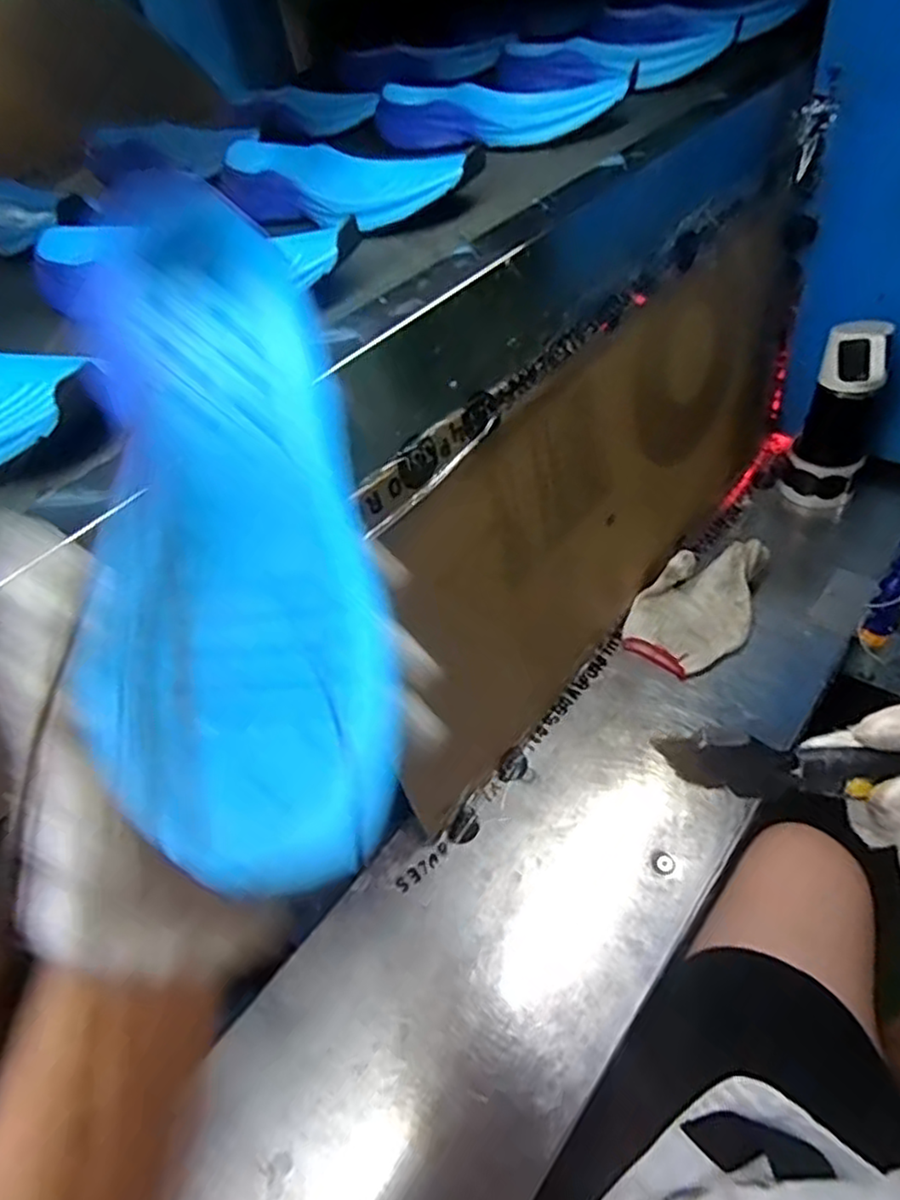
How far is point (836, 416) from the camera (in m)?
0.721
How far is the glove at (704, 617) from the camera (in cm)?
70.2
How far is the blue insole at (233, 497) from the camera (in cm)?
23.4
